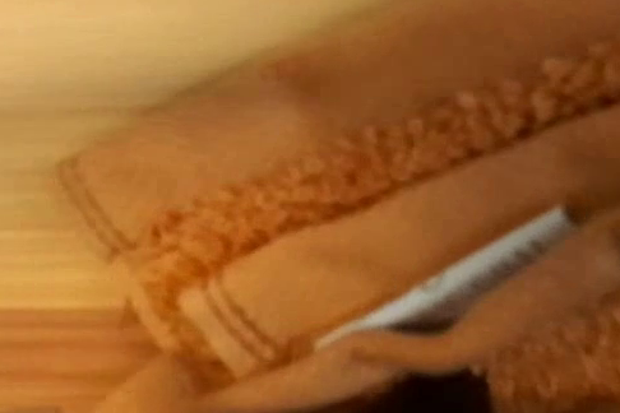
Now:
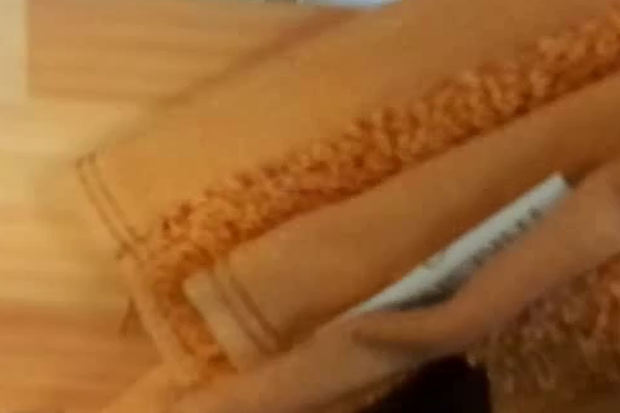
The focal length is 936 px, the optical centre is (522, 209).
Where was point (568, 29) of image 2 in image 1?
moved
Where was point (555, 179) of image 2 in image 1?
moved
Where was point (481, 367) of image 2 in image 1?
moved
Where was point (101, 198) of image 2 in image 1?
moved
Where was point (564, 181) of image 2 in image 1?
moved
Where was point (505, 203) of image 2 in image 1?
moved
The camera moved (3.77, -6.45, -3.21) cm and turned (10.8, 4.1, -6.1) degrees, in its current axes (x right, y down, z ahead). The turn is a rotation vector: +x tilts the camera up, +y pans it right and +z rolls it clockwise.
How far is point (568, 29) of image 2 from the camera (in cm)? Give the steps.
Match in image 1: it moved, so can't triangulate
Estimated depth ≈ 12.4 cm
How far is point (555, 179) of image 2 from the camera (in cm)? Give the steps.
Match in image 1: it moved, so can't triangulate
Estimated depth ≈ 12.5 cm
